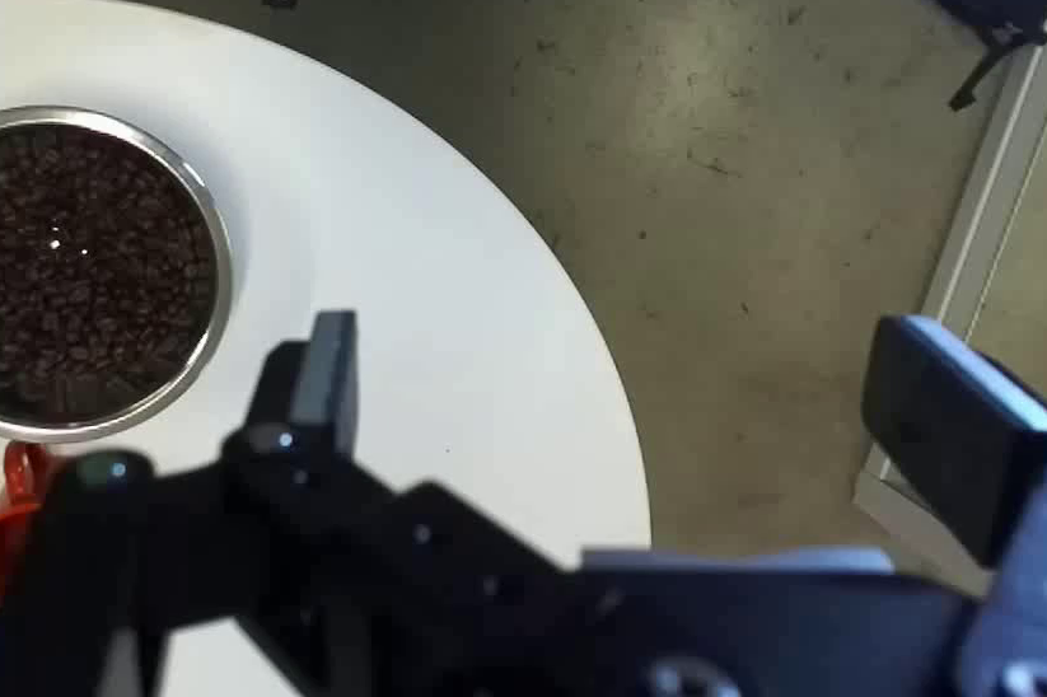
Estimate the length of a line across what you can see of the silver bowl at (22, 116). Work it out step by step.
Physical span ≈ 20.0 cm
Opposite edges: (49, 107), (49, 441)
Span in pixels = 441 - 107 = 334 px
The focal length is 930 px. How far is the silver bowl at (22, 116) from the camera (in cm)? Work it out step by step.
Distance from the camera = focal length * physical span / span in pixels = 930 * 20.0 / 334 = 55.7 cm
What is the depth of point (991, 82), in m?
1.650
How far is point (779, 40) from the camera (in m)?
1.560
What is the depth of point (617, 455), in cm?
74.1
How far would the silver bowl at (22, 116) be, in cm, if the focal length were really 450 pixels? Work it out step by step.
Distance from the camera = focal length * physical span / span in pixels = 450 * 20.0 / 334 = 26.9 cm
